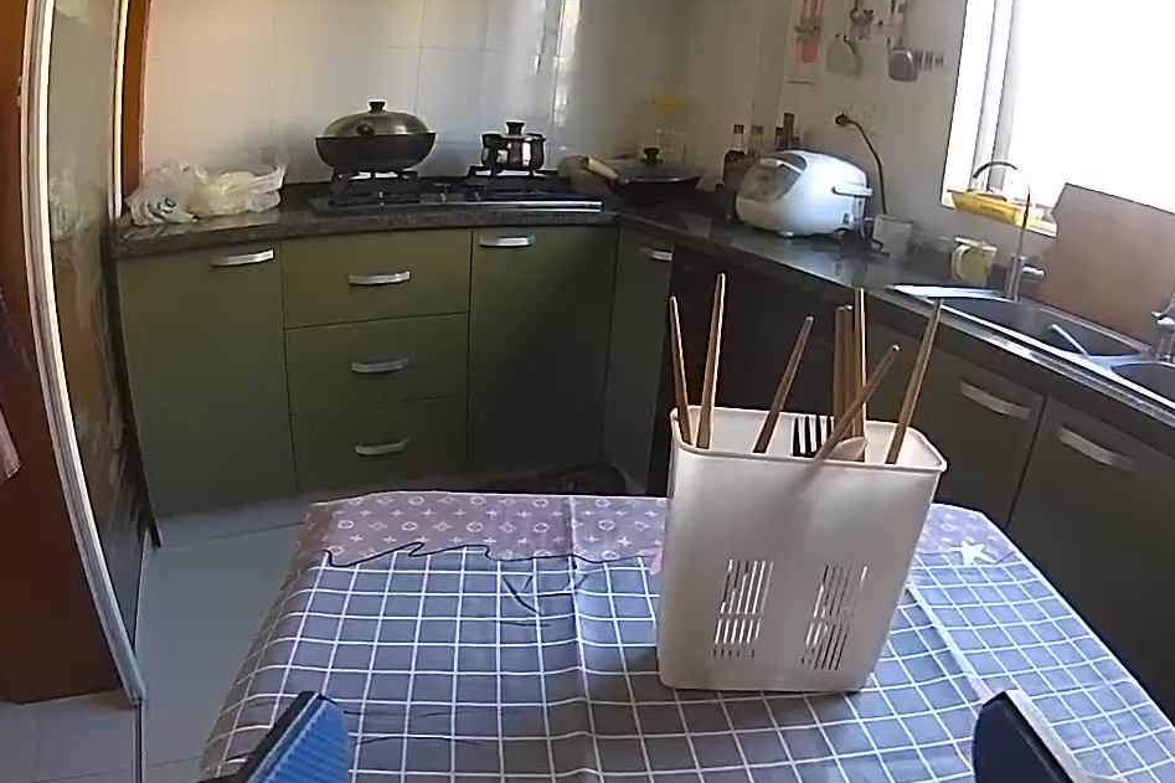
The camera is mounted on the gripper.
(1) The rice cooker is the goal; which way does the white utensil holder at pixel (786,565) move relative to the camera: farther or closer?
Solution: Farther.
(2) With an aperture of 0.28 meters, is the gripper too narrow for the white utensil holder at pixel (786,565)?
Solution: No.
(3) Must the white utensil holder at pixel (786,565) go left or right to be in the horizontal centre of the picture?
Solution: Left.
